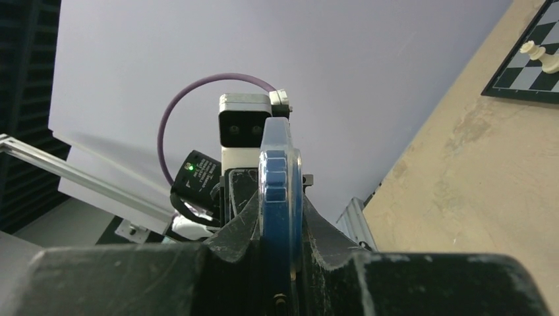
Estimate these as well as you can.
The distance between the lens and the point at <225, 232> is 3.6 inches.
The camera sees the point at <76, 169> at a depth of 30.8 inches.
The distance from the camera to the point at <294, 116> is 29.2 inches.
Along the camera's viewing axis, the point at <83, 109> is 32.9 inches out.
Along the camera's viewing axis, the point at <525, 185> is 14.4 inches out.
